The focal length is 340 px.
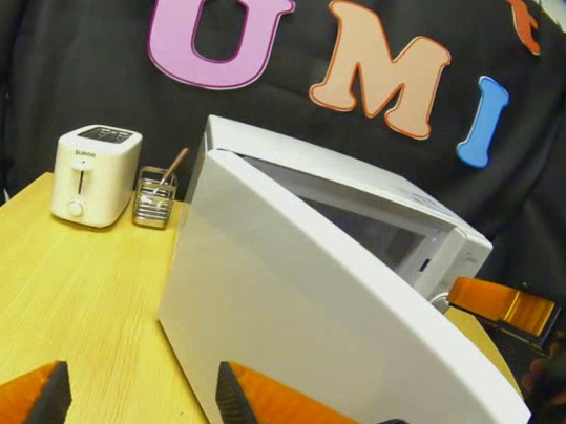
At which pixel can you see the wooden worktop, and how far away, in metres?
(21,302), 0.291 metres

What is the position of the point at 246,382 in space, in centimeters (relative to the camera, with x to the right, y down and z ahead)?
(-0.9, 7.8, 12.1)

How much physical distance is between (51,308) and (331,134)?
0.68 m

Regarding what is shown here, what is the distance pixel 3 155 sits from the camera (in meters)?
0.61

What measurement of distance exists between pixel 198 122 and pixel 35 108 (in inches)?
15.65

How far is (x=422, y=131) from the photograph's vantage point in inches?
31.11

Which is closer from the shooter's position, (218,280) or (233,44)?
(218,280)

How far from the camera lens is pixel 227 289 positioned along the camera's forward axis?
0.868ft

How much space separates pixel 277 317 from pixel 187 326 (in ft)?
0.48

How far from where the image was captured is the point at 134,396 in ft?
0.86

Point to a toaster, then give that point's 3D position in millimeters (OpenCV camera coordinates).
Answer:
(95, 174), at (-297, -73, 474)

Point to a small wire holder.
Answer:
[155,197]

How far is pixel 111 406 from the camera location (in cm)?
23.7

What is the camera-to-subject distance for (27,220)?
1.455ft

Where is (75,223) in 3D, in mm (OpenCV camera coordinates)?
(-360, 20, 503)

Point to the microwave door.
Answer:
[315,313]

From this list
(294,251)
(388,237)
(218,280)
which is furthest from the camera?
(388,237)

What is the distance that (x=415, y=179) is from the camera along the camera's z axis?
844 mm

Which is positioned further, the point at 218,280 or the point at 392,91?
the point at 392,91

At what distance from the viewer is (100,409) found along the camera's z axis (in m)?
0.23

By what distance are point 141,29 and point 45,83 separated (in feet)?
0.89
